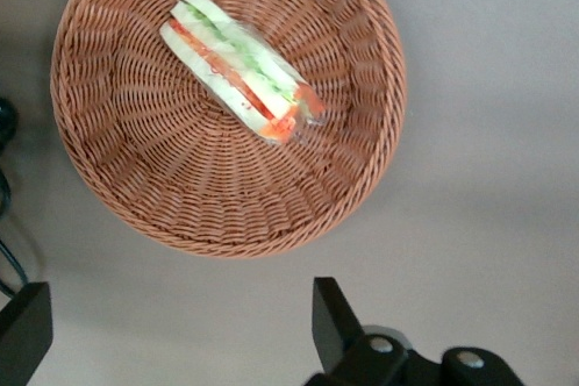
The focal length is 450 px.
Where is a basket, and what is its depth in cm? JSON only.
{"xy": [172, 164], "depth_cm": 43.6}
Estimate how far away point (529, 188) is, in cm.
43.3
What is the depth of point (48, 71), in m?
0.431
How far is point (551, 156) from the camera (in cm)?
42.2
